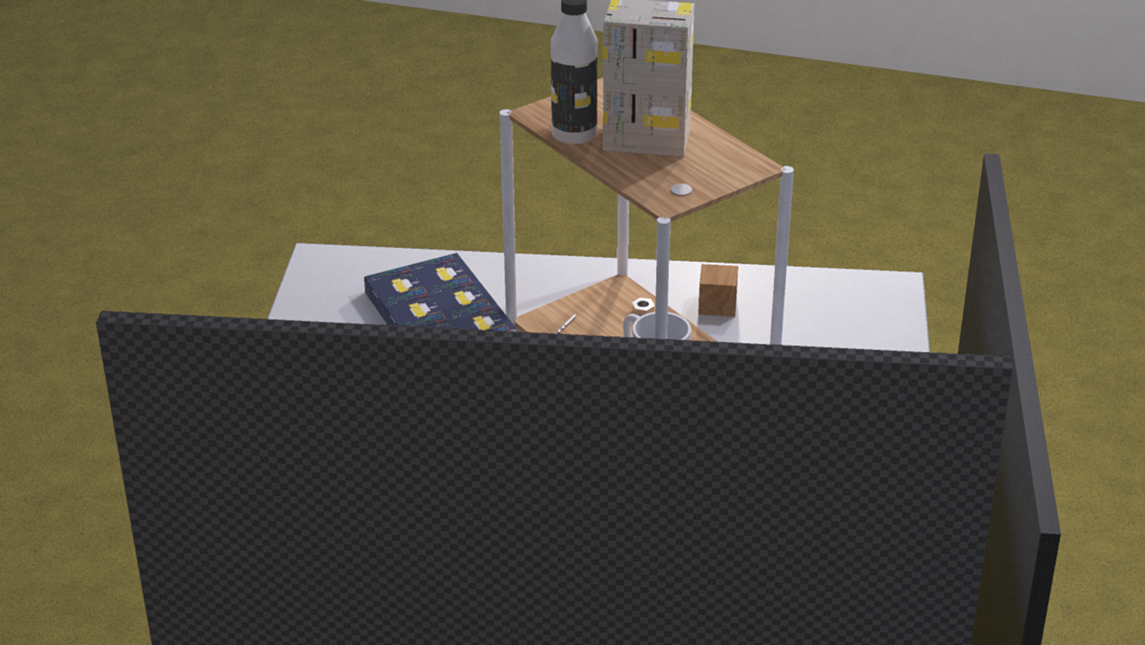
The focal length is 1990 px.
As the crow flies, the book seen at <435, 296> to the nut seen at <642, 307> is 0.27 m.
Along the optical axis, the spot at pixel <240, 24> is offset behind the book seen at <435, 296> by 2.55 m.
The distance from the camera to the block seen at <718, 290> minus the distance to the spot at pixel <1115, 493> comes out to -1.01 m.
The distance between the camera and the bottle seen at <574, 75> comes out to 2.30 m.
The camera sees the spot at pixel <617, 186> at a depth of 2.28 m.
